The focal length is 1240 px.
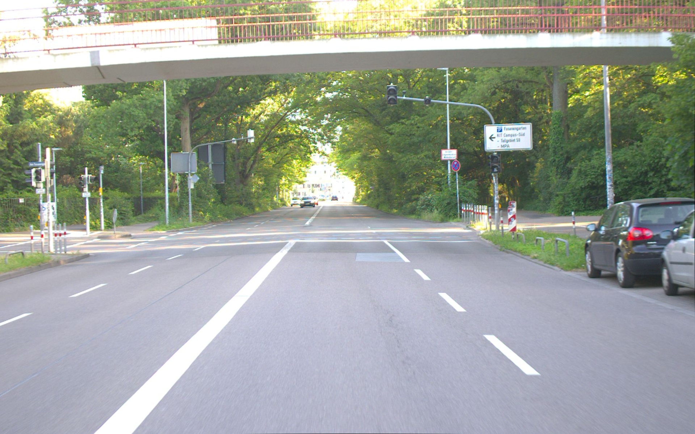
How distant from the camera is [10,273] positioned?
2791cm

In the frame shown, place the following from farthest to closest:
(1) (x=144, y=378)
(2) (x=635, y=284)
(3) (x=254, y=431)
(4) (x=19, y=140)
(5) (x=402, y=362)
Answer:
(4) (x=19, y=140)
(2) (x=635, y=284)
(5) (x=402, y=362)
(1) (x=144, y=378)
(3) (x=254, y=431)

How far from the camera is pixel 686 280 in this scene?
18915mm

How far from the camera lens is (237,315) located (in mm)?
15579

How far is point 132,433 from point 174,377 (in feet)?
8.06

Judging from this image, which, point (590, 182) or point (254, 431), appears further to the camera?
point (590, 182)

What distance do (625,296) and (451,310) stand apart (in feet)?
13.3

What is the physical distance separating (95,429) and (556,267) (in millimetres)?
19819

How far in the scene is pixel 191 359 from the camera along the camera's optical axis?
11507 mm

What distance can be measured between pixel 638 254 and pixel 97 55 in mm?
18140

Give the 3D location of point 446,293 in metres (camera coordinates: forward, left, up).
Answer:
(19.59, -1.59, -1.27)

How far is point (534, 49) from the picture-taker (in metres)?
34.3

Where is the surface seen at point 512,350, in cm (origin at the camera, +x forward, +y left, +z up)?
(1245, -168, -137)

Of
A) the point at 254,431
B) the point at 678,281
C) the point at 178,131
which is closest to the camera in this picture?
the point at 254,431

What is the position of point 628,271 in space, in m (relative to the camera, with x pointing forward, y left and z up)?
(21.40, -4.90, -1.01)

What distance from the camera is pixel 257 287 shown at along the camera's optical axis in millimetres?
20343

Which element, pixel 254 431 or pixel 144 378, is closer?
pixel 254 431

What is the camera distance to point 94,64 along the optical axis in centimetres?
3385

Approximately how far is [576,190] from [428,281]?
47.1m

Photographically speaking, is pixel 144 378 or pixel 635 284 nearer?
pixel 144 378

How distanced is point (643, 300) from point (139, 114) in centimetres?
5796

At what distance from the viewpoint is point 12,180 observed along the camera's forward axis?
244 feet

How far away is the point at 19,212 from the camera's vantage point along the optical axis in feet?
222
